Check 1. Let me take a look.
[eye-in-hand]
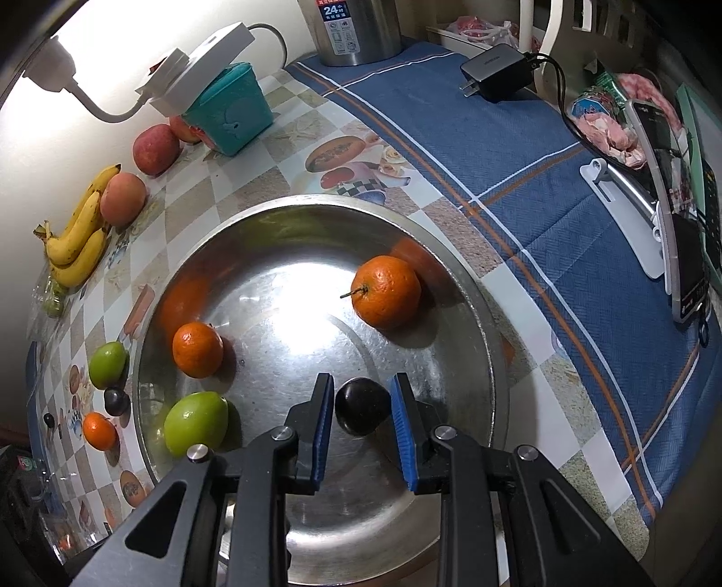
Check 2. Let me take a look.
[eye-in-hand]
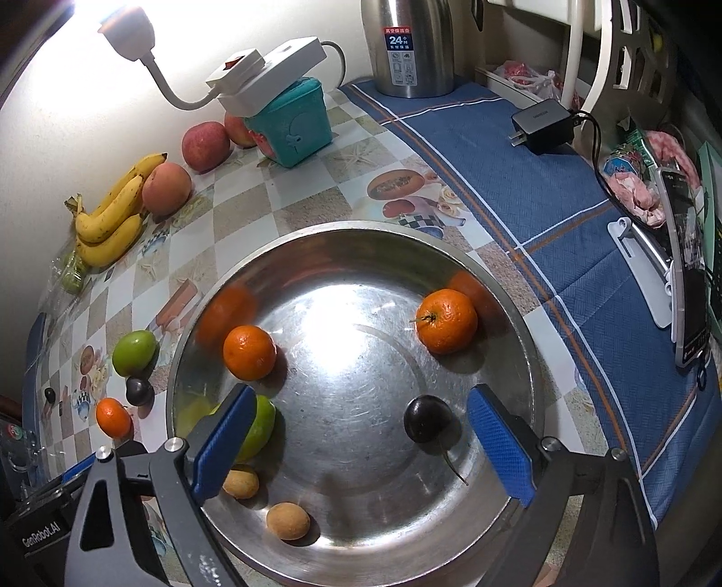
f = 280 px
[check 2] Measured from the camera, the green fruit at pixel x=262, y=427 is 14.8 centimetres away.
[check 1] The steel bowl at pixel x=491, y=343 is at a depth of 11.1 centimetres.
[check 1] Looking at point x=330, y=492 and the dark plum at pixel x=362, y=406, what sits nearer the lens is the dark plum at pixel x=362, y=406.
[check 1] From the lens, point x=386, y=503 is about 12.5 centimetres away.
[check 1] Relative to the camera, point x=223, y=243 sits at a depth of 16.8 centimetres.
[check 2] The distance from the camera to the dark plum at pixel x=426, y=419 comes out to 13.6 centimetres.
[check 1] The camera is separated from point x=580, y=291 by 13.5 centimetres.
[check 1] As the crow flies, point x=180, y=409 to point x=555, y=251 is 26.0 centimetres.
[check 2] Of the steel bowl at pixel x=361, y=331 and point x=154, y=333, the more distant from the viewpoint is point x=154, y=333.
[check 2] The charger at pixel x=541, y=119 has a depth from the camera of 19.2 centimetres.
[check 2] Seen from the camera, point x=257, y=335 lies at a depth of 16.6 centimetres.
